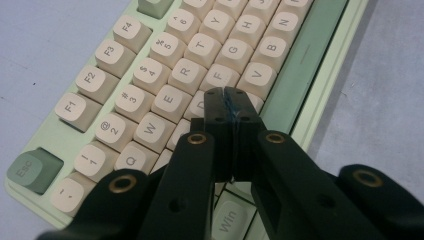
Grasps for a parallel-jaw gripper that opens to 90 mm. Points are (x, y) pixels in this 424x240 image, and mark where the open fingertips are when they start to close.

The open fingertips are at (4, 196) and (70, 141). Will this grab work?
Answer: Yes

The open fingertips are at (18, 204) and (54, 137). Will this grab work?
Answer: Yes

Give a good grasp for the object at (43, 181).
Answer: [[25, 211], [51, 132]]

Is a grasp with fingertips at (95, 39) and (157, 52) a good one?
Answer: No

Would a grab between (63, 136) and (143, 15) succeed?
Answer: Yes

